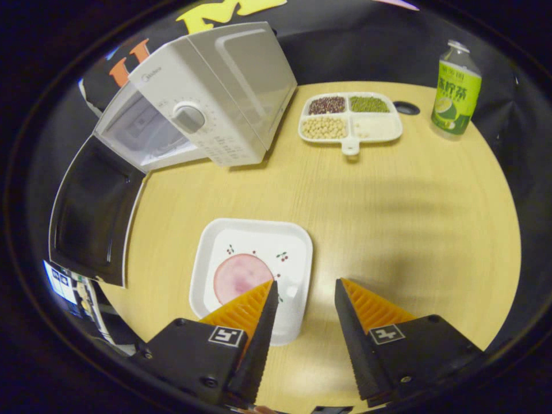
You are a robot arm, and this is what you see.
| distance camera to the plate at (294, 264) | 195 mm |
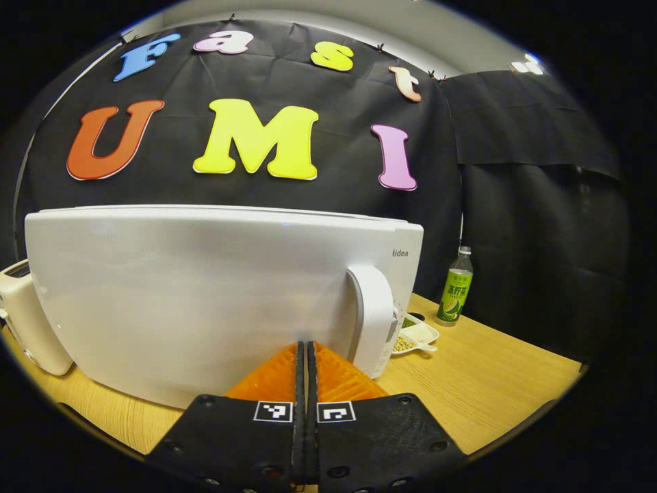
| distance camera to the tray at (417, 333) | 397 mm |
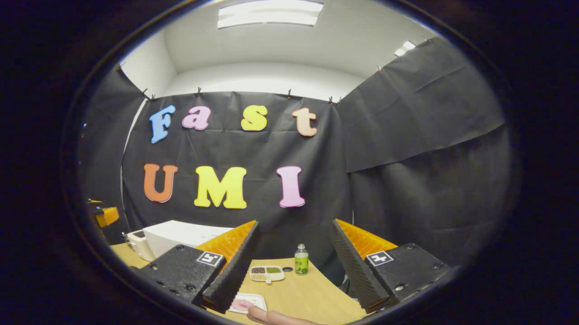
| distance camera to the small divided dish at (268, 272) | 525 mm |
